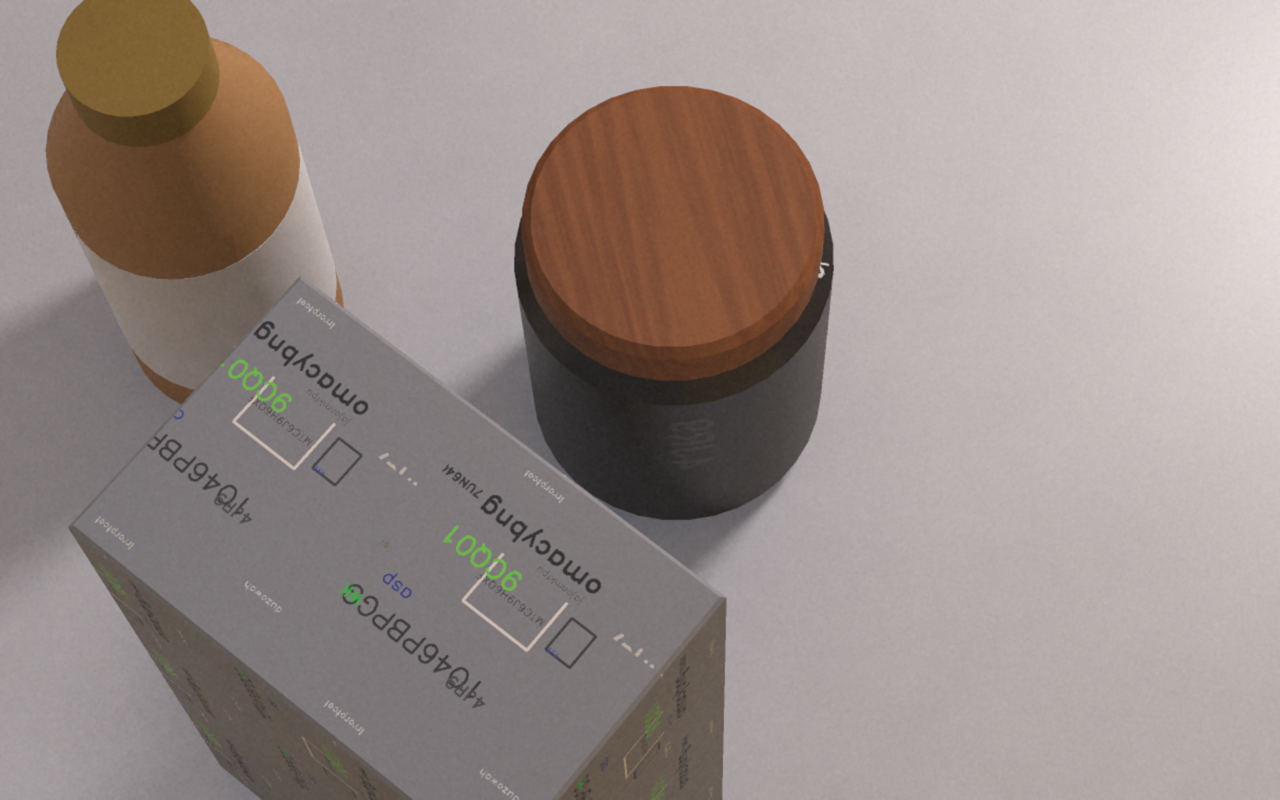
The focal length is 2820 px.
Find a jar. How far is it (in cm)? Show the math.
Position in the image: (675, 300)
Edge pixels: (519, 303), (830, 303)
Apparent size = 830 - 519 = 311 px
Real size ≈ 6.5 cm
Depth = focal length * real size / apparent size = 2820 * 6.5 / 311 = 58.9 cm
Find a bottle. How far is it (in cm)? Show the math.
Position in the image: (180, 183)
Edge pixels: (73, 230), (291, 124)
Apparent size = sqrt((291 - 73)^2 + (230 - 124)^2) = 242 px
Real size ≈ 5.0 cm
Depth = focal length * real size / apparent size = 2820 * 5.0 / 242 = 58.3 cm
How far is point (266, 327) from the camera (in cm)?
49.2
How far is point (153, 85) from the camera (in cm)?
54.7
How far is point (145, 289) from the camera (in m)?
0.597
